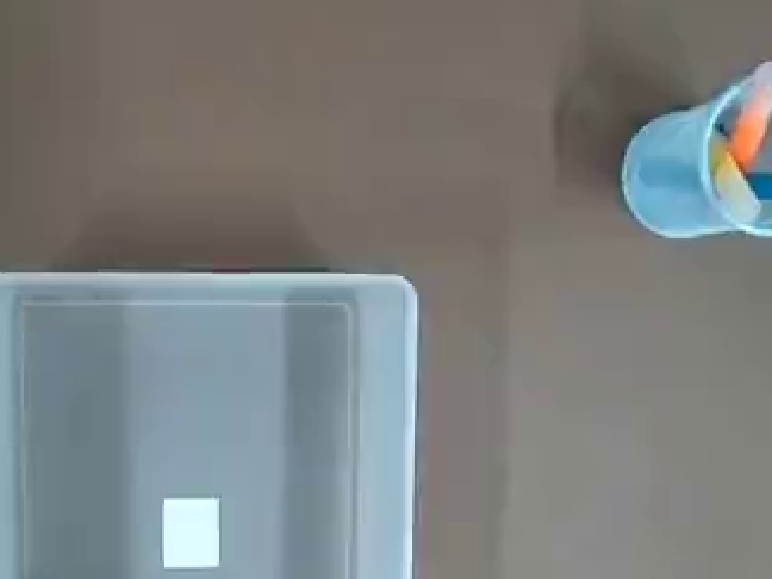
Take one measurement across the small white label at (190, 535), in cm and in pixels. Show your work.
Real size: about 4.5 cm
Opposite edges: (190, 499), (190, 568)
Apparent size = 568 - 499 = 69 px
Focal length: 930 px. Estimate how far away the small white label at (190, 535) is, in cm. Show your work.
Depth = focal length * real size / apparent size = 930 * 4.5 / 69 = 60.7 cm
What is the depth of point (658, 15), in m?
0.59
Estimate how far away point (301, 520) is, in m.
0.60
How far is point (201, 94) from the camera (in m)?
0.57
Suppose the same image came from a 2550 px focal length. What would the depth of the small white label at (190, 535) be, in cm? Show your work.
Depth = focal length * real size / apparent size = 2550 * 4.5 / 69 = 166.3 cm
